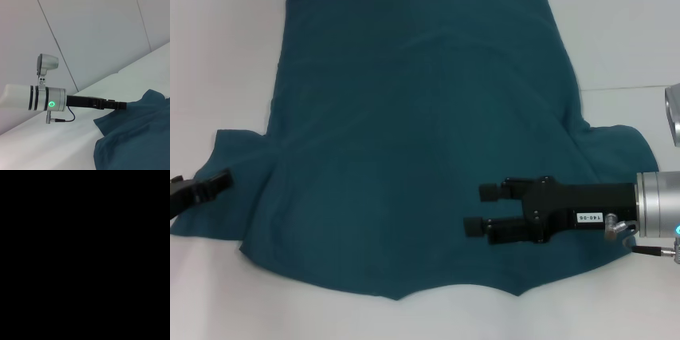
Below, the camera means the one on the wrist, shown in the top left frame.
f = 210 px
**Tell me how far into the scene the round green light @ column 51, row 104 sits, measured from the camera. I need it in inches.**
approximately 19.6 inches

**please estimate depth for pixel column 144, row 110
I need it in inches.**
approximately 21.5 inches

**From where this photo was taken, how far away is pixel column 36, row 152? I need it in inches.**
approximately 23.3 inches

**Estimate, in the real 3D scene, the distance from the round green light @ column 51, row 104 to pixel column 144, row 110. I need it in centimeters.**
approximately 23.6 centimeters

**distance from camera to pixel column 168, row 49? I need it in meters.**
approximately 0.917 meters

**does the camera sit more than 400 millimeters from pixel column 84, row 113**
yes

